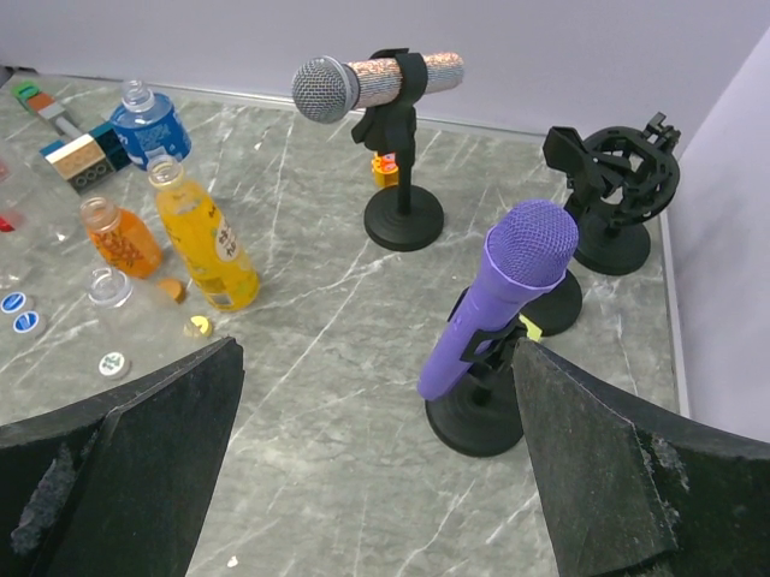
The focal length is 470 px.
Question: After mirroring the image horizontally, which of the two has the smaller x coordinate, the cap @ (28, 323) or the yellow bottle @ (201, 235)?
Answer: the yellow bottle

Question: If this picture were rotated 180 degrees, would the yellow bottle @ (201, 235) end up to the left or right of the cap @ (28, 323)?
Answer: left

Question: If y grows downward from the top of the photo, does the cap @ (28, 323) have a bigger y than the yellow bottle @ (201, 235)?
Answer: yes

